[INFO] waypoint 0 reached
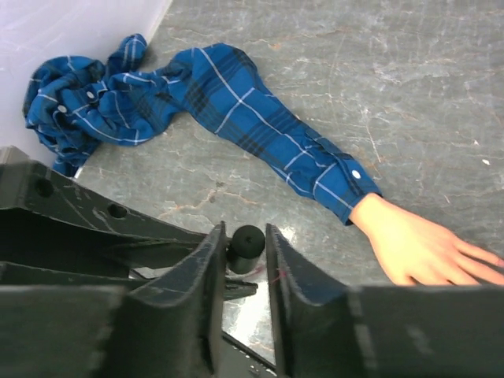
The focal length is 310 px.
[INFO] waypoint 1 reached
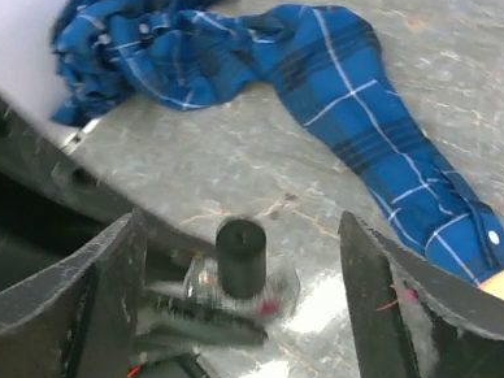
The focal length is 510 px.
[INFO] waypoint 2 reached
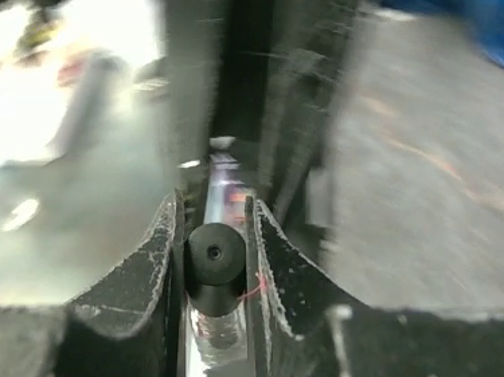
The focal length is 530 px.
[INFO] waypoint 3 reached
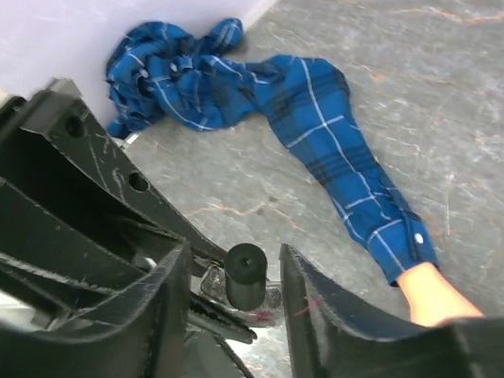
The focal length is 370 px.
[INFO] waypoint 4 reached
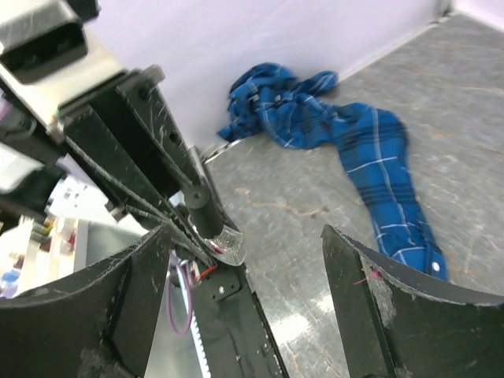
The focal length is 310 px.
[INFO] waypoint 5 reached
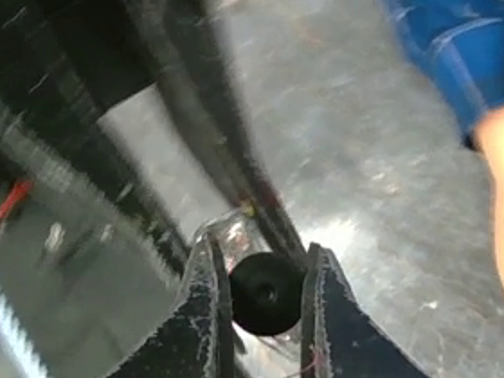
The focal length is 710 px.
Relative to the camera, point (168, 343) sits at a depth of 9.4 cm.
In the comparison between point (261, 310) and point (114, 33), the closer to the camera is point (261, 310).
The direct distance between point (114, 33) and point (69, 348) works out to 38.8 cm.
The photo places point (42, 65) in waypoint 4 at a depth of 16.3 cm.
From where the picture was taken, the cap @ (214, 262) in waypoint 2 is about 11.4 cm away.
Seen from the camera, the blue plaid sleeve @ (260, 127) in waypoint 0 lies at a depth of 43.8 cm.
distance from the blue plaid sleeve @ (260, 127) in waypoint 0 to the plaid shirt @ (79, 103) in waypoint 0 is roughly 30.9 cm
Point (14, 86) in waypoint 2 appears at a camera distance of 77.2 cm.
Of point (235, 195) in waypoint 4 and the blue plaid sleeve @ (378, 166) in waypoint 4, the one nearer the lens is the blue plaid sleeve @ (378, 166) in waypoint 4.
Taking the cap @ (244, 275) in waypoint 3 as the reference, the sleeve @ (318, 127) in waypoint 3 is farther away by 39.2 cm.
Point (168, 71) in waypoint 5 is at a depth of 15.1 cm.
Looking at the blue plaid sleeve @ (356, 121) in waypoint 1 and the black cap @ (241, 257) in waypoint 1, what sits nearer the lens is the black cap.
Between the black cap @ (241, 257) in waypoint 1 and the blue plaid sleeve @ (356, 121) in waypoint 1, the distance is 39.5 cm.
